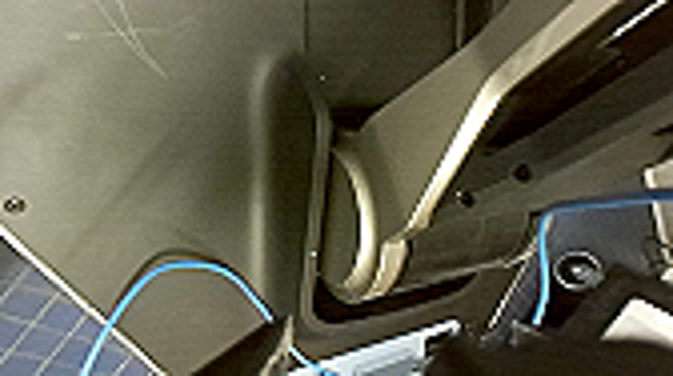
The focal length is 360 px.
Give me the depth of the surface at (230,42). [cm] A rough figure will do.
Maybe 24 cm.
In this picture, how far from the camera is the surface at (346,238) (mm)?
I'd say 240 mm.
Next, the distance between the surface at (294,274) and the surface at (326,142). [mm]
I get 105 mm.
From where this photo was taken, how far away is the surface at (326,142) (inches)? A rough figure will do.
Estimated at 9 in.
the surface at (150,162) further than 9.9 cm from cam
yes
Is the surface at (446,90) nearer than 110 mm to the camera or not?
no
